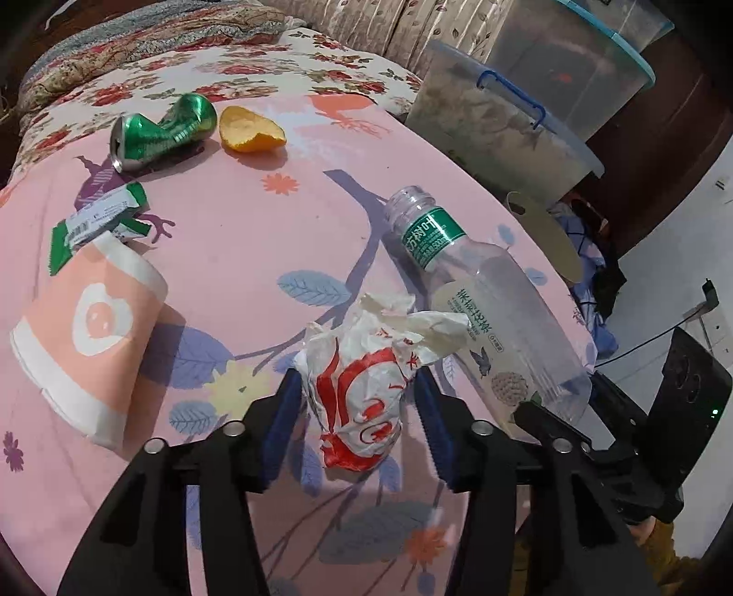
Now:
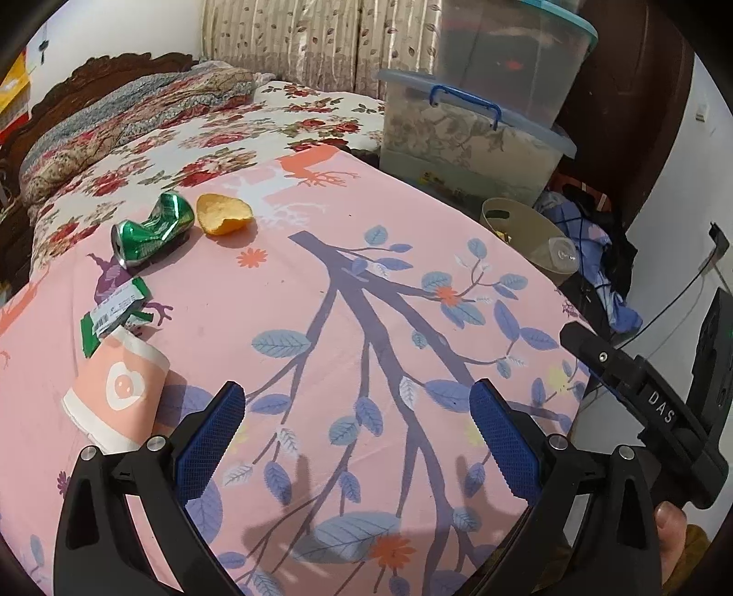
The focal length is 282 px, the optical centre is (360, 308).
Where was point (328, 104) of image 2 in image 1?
[356, 61]
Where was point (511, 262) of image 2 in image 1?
[535, 257]
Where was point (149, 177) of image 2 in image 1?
[156, 93]
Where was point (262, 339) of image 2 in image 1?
[292, 280]
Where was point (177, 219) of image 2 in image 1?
[197, 121]
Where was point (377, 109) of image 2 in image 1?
[404, 78]
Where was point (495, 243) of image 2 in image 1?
[522, 234]
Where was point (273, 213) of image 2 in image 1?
[304, 145]
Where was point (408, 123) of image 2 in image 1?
[446, 98]
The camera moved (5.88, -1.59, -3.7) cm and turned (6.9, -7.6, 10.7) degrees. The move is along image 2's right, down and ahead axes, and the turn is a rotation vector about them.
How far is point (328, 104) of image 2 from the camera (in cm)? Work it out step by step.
Same point in image 1: (356, 61)
Lens distortion: too large to triangulate
Estimated depth ≈ 101.6 cm
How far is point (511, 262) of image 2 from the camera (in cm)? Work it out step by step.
Same point in image 1: (535, 257)
Lens distortion: too large to triangulate
Estimated depth ≈ 33.7 cm
